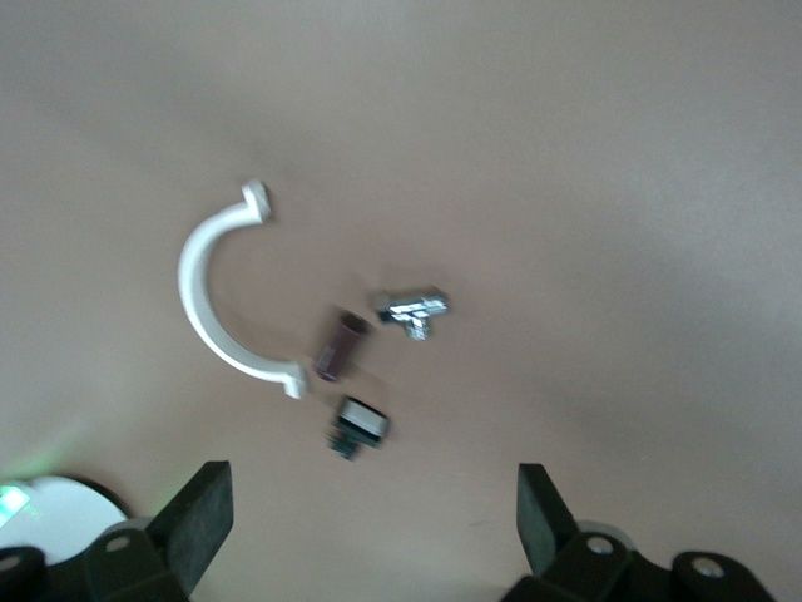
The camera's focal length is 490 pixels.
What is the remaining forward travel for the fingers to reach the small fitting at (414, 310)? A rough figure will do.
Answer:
About 0.26 m, forward only.
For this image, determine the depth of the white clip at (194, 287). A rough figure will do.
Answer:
0.44 m, roughly.
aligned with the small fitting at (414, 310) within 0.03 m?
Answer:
nope
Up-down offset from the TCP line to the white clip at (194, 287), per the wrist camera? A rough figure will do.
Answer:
You need 0.05 m up.
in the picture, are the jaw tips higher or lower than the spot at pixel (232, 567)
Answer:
In the picture, the jaw tips appear higher than the spot at pixel (232, 567).
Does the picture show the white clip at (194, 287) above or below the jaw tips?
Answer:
The white clip at (194, 287) appears above the jaw tips in the picture.
